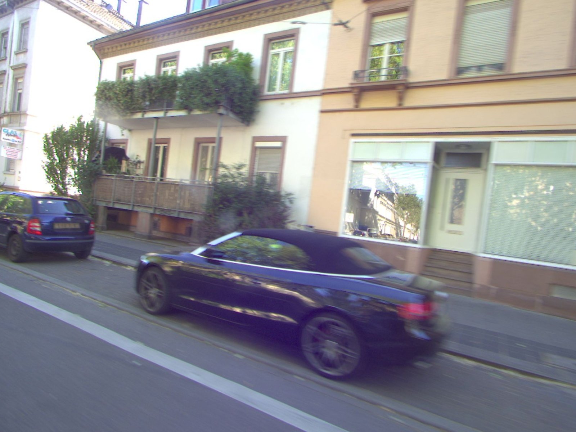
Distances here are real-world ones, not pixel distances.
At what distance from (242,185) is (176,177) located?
4444 millimetres

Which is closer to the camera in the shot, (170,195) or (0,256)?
(0,256)

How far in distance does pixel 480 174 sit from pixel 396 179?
2.16m

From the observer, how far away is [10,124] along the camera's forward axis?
2044cm

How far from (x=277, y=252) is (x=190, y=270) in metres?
1.32

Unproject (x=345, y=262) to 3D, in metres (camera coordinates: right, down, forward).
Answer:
(0.62, 0.49, 3.94)

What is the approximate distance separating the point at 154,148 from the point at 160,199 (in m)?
1.88

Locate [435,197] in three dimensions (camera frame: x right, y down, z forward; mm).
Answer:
(4067, -501, 10071)

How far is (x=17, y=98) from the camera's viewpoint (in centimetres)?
2071

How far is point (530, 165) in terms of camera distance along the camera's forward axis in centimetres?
832

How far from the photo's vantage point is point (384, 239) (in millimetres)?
9860

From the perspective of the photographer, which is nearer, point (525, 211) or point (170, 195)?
point (525, 211)

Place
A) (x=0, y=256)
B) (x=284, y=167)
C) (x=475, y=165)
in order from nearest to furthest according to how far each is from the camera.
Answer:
(x=0, y=256)
(x=475, y=165)
(x=284, y=167)

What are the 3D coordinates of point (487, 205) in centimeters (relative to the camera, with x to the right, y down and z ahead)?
(469, -24, 864)

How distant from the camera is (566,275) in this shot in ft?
25.6

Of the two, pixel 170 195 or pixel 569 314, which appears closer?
pixel 569 314

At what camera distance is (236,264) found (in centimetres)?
432

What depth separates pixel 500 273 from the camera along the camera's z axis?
27.4 feet

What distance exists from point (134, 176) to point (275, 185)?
6.74 meters

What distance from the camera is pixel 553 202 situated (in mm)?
8127

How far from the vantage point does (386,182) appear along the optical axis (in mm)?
9806

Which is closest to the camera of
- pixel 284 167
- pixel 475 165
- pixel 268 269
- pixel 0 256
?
pixel 268 269

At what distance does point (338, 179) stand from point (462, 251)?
380 centimetres
